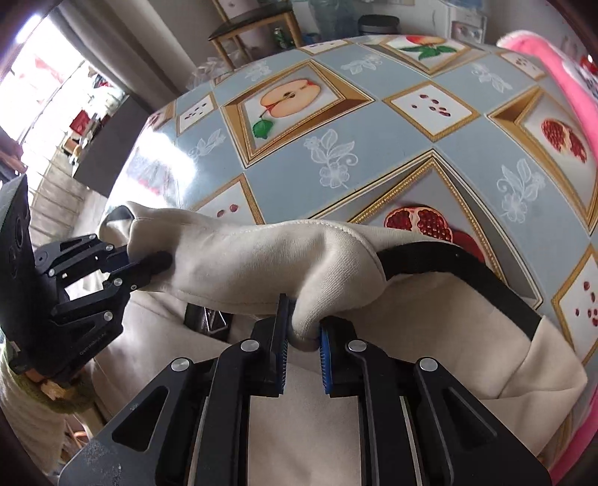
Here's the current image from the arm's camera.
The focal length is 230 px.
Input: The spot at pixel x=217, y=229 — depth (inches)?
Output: Close to 5.8 inches.
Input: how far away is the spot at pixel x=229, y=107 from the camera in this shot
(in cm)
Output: 22.7 centimetres.
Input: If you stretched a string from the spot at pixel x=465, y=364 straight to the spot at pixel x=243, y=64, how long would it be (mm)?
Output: Around 1523 millimetres.
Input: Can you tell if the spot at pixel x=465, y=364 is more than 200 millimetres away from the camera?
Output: no
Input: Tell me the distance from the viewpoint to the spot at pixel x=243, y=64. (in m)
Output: It's about 1.006 metres away.
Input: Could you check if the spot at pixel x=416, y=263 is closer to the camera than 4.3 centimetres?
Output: no
